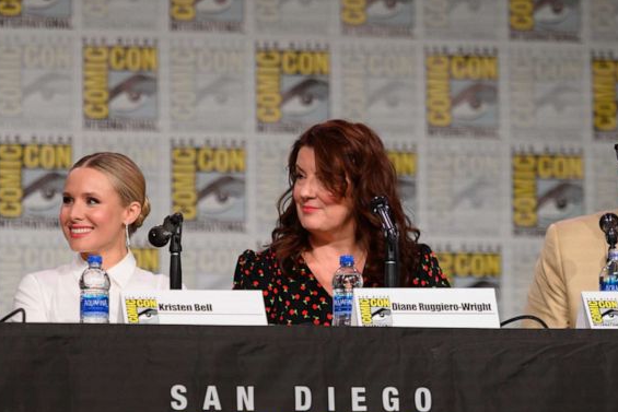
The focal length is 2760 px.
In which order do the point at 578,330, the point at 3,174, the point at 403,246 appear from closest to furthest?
the point at 578,330, the point at 403,246, the point at 3,174

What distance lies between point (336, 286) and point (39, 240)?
3063mm

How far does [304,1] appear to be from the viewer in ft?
33.8

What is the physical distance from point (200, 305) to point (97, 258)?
80cm

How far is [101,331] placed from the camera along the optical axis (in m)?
5.10

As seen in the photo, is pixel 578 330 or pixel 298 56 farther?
pixel 298 56

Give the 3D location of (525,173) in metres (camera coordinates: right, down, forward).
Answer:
(0.81, -0.12, 10.42)

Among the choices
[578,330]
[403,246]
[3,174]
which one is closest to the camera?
[578,330]

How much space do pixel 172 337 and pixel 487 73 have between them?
5478mm

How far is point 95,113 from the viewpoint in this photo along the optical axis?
9.98 meters

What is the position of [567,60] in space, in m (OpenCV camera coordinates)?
(0.98, -0.55, 10.56)

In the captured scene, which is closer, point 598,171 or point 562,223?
point 562,223

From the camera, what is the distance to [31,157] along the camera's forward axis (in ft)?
32.4

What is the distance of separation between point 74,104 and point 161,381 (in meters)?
4.95

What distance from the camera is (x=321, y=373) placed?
518 cm

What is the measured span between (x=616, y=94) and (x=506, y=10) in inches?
20.8

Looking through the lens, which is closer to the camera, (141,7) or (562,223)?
(562,223)

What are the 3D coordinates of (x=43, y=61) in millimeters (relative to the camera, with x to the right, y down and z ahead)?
(-958, -521, 9954)

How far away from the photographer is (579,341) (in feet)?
17.5

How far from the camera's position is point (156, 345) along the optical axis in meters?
5.12

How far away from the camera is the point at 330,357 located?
5.20 m

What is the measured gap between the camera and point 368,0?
10373mm

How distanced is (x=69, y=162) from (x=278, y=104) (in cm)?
84
